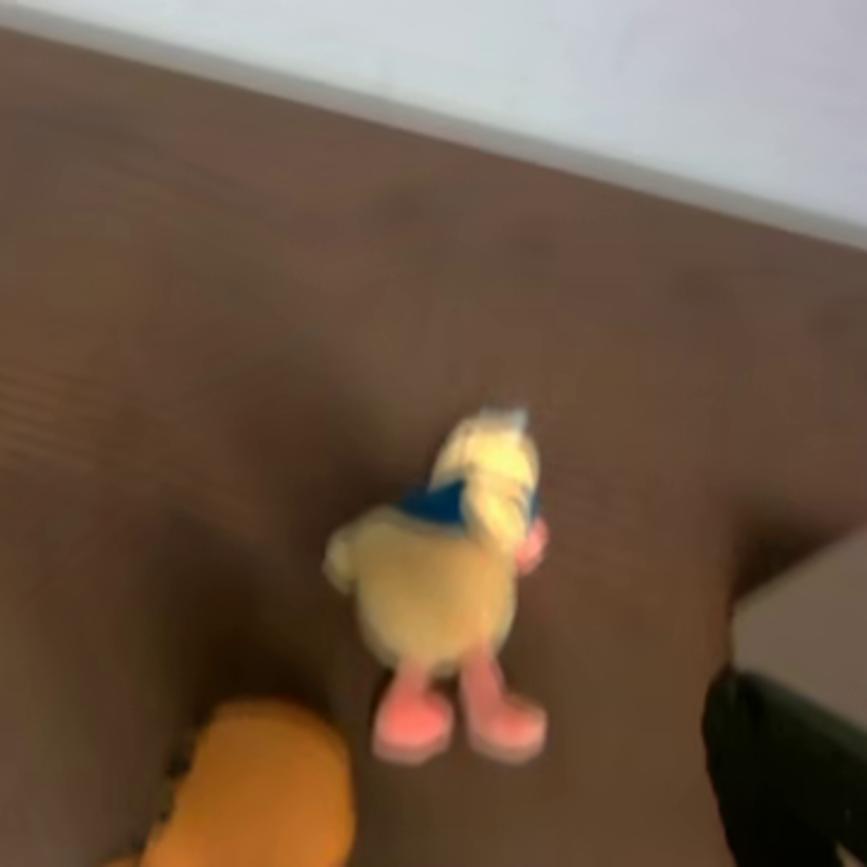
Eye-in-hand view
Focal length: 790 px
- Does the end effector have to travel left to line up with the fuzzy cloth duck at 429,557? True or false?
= False.
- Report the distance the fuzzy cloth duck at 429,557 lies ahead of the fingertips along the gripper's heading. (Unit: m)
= 0.181
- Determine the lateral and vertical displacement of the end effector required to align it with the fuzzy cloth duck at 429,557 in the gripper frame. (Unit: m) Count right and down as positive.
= (0.038, 0.104)
